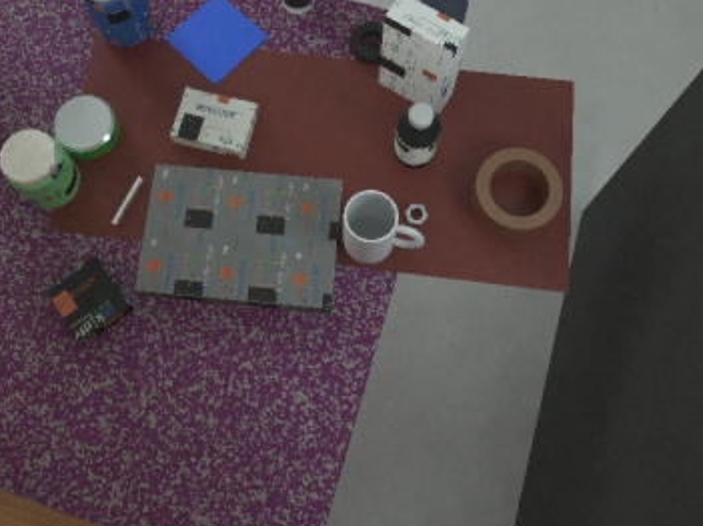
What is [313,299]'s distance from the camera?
3.739 feet

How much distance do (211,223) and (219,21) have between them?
0.31m

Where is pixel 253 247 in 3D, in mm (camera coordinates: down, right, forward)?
(-20, -125, 1154)

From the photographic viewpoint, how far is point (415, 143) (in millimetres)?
1129

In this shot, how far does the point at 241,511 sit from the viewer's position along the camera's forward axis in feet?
3.65

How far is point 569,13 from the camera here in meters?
1.96

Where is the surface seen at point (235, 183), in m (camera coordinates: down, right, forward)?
(-0.104, -0.152, 1.174)

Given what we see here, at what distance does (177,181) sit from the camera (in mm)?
1174

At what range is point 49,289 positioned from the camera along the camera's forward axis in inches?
44.92

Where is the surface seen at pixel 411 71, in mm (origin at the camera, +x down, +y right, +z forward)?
(-247, 78, 1153)

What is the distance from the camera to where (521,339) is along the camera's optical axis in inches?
70.40

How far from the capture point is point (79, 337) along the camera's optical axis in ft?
3.70

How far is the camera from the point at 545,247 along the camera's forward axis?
1192 millimetres

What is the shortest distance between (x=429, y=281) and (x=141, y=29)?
822 millimetres
